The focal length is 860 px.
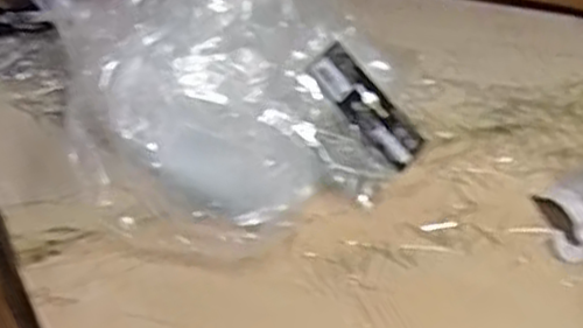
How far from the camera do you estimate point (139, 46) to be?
1.871ft

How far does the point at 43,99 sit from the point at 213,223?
0.173 metres

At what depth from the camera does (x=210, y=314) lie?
482mm

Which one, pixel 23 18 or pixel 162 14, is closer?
pixel 162 14

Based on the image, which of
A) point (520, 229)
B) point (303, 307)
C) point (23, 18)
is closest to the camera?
point (303, 307)

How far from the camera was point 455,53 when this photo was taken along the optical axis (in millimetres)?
740

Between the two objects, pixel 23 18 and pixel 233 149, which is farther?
pixel 23 18

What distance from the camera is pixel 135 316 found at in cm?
47.1

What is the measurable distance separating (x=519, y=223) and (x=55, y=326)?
306mm

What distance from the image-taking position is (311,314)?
19.31 inches

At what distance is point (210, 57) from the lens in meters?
0.607

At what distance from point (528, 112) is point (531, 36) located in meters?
0.122

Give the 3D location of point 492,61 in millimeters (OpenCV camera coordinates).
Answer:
(170, -87, 739)

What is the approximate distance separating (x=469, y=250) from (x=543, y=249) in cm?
5.1

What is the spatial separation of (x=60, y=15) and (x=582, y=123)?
1.342 feet

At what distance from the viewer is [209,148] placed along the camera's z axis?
575 mm

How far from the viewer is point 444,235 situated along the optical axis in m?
0.559

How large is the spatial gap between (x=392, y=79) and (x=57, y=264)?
303 mm

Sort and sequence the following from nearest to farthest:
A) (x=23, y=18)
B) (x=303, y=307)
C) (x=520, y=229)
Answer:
(x=303, y=307)
(x=520, y=229)
(x=23, y=18)

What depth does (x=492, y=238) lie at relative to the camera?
56.2 cm

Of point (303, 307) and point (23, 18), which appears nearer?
point (303, 307)

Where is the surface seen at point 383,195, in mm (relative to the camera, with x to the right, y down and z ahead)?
(61, 22, 582)

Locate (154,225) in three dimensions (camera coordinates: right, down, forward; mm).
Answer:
(-84, 38, 526)
